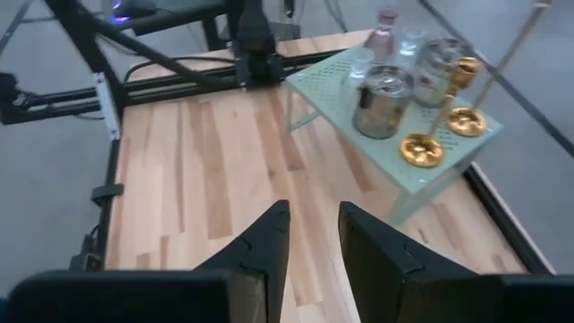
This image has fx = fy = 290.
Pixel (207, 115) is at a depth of 28.6 inches.
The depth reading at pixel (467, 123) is 19.0 inches.
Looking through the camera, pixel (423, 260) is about 2.5 inches away.
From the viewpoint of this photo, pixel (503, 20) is 104.4 inches away.
